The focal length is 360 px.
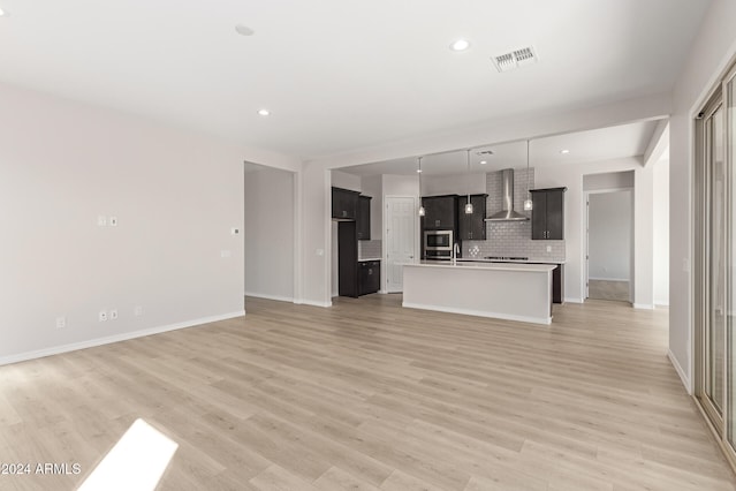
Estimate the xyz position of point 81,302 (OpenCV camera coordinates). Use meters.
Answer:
(-3.48, 0.69, 4.34)

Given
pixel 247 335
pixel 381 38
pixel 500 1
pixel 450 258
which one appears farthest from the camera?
pixel 450 258

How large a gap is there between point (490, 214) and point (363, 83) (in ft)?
18.6

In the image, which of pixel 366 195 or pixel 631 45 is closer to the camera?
pixel 631 45

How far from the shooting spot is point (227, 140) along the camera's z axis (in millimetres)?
5915

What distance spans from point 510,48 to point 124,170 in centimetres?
480

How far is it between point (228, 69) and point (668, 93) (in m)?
4.71

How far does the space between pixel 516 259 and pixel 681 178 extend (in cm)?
470

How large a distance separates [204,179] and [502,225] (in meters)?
6.37

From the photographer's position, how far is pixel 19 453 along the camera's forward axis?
2.19 meters

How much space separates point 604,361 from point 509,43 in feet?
10.9

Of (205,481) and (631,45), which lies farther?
(631,45)

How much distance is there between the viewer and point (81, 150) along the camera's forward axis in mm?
4344

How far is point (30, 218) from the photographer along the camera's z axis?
394 centimetres

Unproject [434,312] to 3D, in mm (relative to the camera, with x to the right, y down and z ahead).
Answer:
(1204, 1214, 6465)

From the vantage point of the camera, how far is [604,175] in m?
7.60

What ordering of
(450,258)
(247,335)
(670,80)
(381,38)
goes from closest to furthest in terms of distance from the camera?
(381,38)
(670,80)
(247,335)
(450,258)

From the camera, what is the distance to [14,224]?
12.6 ft

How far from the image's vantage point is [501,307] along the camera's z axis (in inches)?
237

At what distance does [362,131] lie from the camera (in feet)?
18.0

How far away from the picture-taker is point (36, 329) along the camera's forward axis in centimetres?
401

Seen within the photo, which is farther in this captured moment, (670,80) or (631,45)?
(670,80)

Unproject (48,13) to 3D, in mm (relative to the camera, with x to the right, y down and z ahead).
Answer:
(-2350, -1710, 2632)
